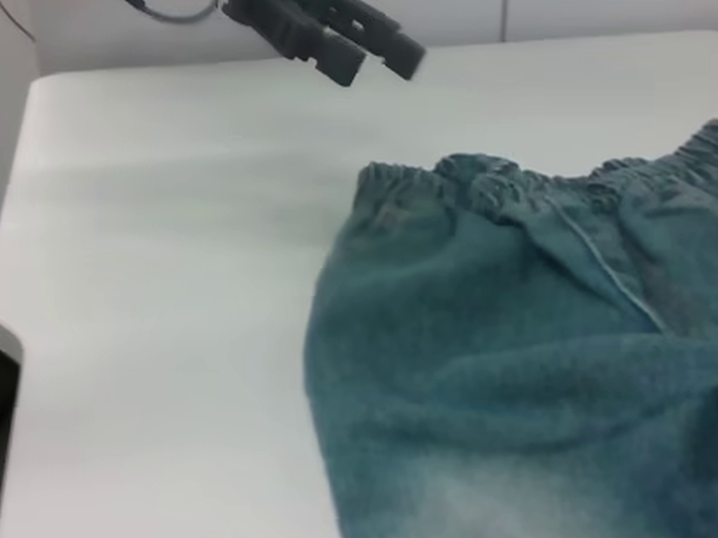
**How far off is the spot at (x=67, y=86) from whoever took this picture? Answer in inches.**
33.5

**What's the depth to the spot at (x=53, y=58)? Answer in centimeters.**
90.8

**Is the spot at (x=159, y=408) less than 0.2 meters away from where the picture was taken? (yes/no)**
no

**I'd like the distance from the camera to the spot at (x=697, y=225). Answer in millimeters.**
524

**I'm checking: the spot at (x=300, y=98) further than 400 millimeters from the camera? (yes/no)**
yes

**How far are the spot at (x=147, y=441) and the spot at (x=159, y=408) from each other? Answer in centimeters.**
2.3

